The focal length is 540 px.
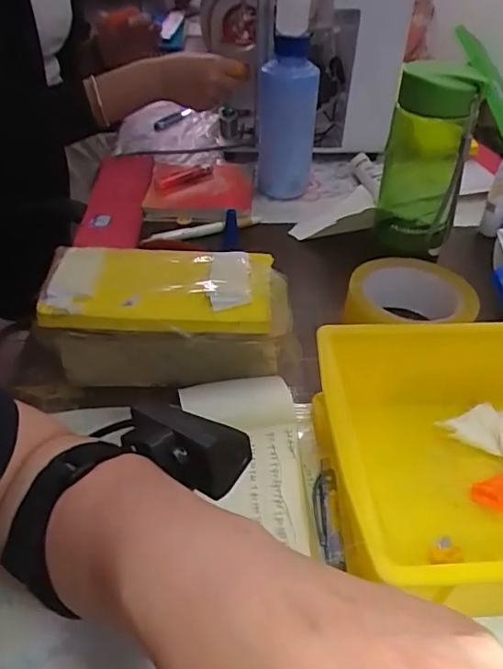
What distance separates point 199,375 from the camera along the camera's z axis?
0.404m

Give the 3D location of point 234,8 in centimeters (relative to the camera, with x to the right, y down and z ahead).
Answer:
(-2.7, -52.4, 86.1)

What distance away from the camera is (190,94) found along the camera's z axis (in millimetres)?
708

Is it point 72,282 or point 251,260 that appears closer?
point 72,282

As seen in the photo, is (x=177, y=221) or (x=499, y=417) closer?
(x=499, y=417)

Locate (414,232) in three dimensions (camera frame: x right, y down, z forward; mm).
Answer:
(152, -96, 501)

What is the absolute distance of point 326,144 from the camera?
784 mm

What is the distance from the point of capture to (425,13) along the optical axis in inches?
38.54

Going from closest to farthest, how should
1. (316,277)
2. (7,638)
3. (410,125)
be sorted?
(7,638) → (410,125) → (316,277)

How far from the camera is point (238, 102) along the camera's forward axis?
809 millimetres

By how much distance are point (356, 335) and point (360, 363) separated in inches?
0.98

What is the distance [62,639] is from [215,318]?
201 mm

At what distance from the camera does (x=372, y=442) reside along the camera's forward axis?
389mm

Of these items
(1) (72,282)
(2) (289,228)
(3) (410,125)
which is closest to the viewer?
(1) (72,282)

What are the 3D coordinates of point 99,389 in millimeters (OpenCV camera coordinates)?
(-117, 43, 413)

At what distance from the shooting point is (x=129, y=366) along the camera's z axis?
39.8cm

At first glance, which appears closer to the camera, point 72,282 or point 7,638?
point 7,638

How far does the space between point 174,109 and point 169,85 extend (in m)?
0.261

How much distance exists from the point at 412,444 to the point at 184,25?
56.94 inches

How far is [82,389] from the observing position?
1.356 ft

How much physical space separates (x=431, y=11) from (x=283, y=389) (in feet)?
3.021

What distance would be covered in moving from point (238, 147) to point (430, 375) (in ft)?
1.666

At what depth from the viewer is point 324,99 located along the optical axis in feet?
2.487
